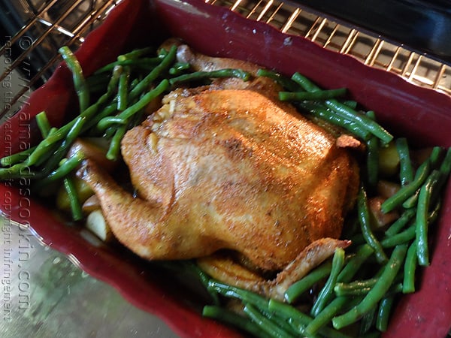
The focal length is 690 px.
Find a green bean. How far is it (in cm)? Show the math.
Pixel: (346, 110)
Edge pixels: (292, 75), (391, 140)
Size in pixels = sqrt((391 - 292)^2 + (140 - 75)^2) = 118 px
True size ≈ 10.0 cm
Distance = focal length * true size / size in pixels = 690 * 10.0 / 118 = 58.5 cm
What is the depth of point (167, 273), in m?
0.574
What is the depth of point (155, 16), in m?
0.641
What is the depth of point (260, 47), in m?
0.608
